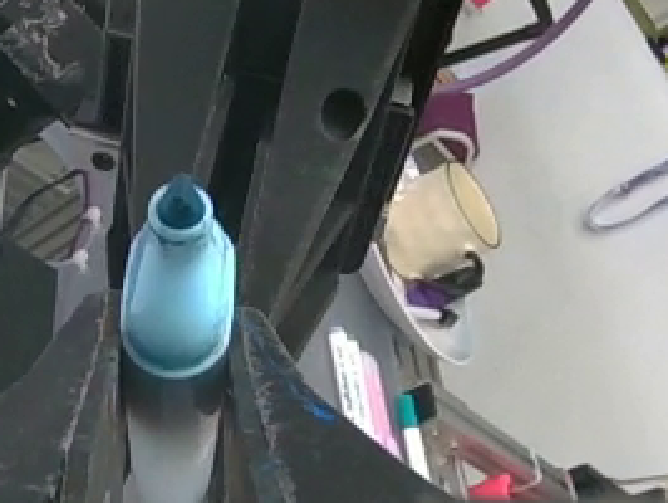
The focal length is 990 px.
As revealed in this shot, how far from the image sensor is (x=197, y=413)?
12.9cm

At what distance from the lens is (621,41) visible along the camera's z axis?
277.7 centimetres

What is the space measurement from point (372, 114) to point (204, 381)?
9.0cm

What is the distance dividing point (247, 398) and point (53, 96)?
36.4 cm

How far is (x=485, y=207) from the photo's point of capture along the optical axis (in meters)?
0.935

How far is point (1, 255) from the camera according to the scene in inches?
19.42

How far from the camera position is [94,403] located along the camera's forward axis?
9.9 centimetres

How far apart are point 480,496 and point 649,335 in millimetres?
1658

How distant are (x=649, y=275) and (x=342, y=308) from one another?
5.914ft

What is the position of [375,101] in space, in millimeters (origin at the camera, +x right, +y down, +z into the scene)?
(7, -27, 179)

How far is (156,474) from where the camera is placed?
14.0 cm

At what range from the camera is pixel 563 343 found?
248.8cm

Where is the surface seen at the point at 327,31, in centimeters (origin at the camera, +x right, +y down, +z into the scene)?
(-0.1, -3.9, 17.4)

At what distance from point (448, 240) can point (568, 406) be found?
1.636 meters

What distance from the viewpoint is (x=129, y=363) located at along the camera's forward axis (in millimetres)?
121

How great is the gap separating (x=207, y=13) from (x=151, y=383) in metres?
0.078

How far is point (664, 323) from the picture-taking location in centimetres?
240.0

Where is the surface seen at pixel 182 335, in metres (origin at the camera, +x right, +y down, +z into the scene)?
(-0.018, 0.010, 0.117)
